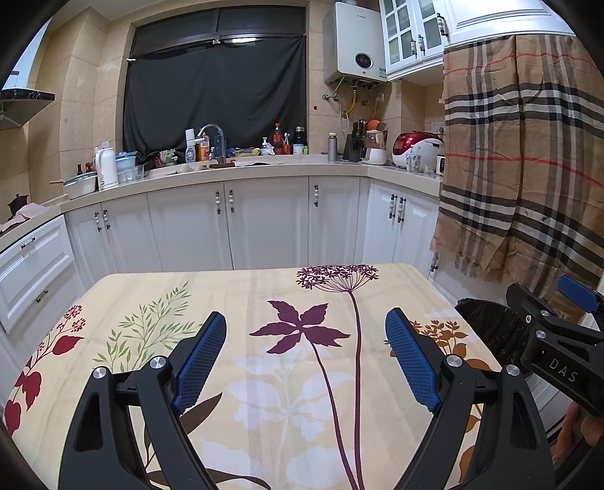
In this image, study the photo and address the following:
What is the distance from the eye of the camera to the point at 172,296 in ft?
1.253

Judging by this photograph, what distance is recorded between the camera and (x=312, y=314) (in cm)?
35.5

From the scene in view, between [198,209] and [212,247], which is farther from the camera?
[212,247]

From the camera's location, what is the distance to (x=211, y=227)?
1149 millimetres

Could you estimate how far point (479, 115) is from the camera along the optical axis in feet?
1.395

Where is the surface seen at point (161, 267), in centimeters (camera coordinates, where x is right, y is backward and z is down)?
(-83.8, -115.6, 8.3)

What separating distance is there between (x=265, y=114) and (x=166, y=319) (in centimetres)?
164.5

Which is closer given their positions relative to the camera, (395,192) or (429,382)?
(429,382)

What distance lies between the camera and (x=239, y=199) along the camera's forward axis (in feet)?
3.710

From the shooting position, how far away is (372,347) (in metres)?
0.285

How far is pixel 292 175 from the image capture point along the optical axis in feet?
3.685

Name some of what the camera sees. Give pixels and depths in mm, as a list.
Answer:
- flowered tablecloth [264, 301]: 382 mm

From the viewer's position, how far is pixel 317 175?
3.842ft

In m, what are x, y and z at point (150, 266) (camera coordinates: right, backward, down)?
(-0.908, -1.137, 0.079)

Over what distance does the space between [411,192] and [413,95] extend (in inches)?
37.81

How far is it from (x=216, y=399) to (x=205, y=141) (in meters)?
1.691

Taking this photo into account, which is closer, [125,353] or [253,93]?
[125,353]

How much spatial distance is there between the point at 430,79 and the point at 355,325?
5.086ft
